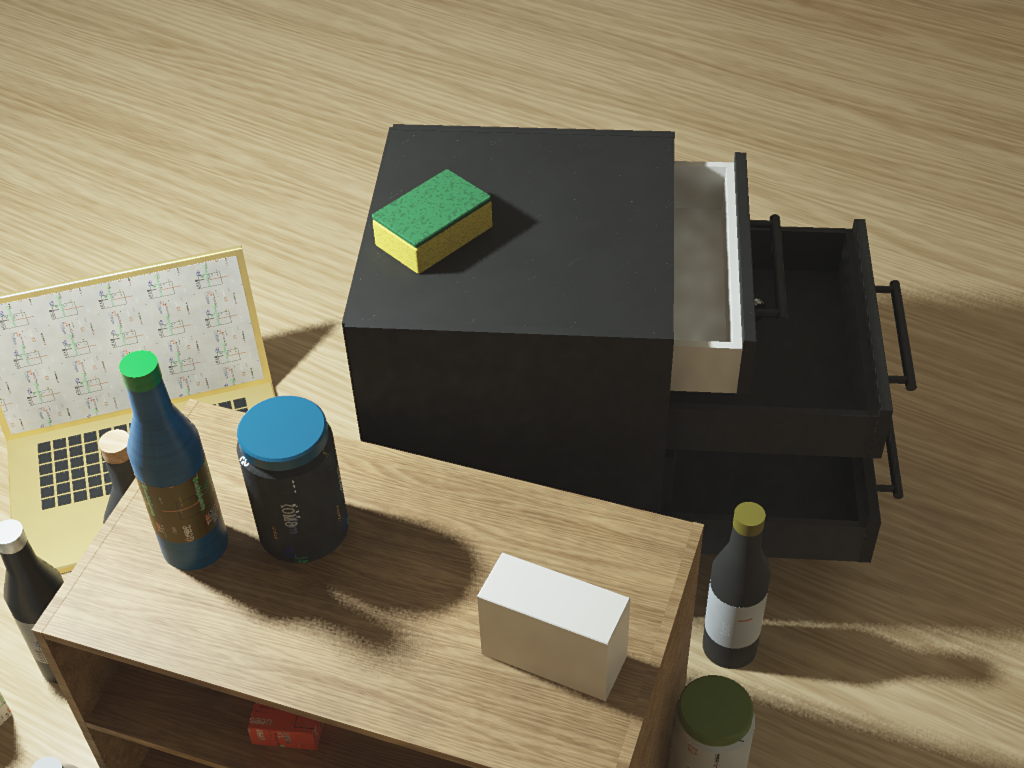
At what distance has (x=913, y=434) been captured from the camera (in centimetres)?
172.6

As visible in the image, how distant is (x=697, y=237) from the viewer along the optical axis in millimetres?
1462

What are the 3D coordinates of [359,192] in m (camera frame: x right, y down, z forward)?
(-0.231, -0.290, 2.094)

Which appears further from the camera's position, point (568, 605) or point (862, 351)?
point (862, 351)

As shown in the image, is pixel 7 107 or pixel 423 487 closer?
pixel 423 487

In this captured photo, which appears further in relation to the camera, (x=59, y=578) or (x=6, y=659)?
(x=6, y=659)

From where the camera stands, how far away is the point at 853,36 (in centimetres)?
235.2

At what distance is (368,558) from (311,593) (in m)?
0.060

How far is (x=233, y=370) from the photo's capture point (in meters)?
1.776

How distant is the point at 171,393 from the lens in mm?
1771

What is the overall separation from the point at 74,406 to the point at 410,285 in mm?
646

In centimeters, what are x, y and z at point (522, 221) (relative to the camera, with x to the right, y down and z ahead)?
(1.0, -16.0, 136.1)

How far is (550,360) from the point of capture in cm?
127.2

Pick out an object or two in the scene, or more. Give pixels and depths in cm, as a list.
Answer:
- box (554, 625): 108.1 cm
- sponge (432, 220): 130.6 cm

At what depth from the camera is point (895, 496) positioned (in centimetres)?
149.2

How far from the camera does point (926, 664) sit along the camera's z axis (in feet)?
4.909

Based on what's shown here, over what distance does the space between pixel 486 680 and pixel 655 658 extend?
14.2 centimetres

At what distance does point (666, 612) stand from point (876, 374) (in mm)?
337
